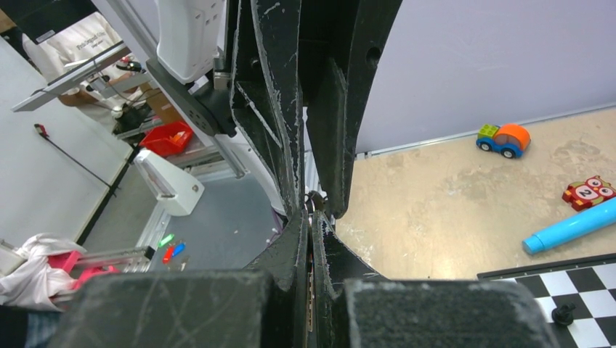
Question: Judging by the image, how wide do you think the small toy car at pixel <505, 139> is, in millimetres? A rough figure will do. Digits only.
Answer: 61

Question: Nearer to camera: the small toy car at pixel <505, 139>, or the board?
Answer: board

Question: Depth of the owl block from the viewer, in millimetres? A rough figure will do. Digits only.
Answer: 544

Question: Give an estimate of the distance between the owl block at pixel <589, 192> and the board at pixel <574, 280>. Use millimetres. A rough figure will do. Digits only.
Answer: 178

